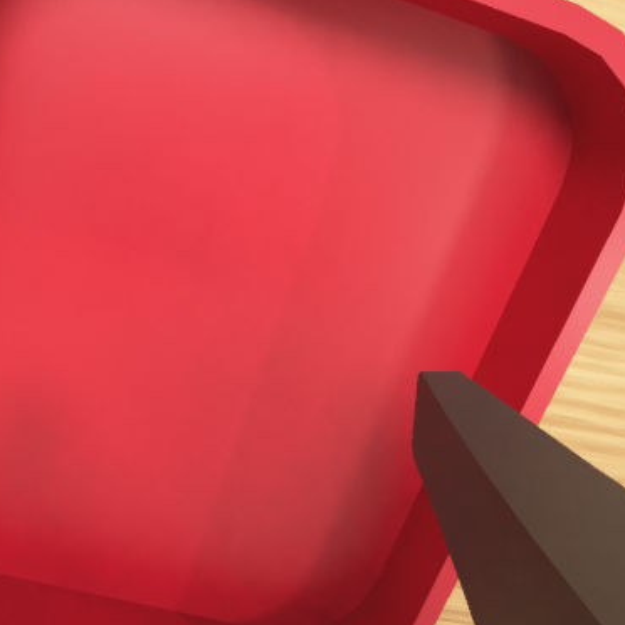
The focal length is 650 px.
Prompt: In the wrist camera's image, what's the vertical gap between the tray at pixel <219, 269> and the gripper's pointing direction in metres? Leave out the unit. Positive means down.
Response: -0.011

Prompt: Relative to where the hand is now, is the spot at pixel <39, 31> left or right?
Response: left

Prompt: Which way to the spot at pixel <598, 407> from the tool tip, left or right?
Response: right

Prompt: For the hand to aim right at the spot at pixel <39, 31>, up or down according to its camera?
Response: up

Prompt: What advance is still needed to bring the fingertips level with the tray in metres? Leave out the unit.
Response: 0.041

Prompt: Along the gripper's pointing direction, would the spot at pixel <598, 407> lie beyond a 0.021 meters advance?
Response: yes

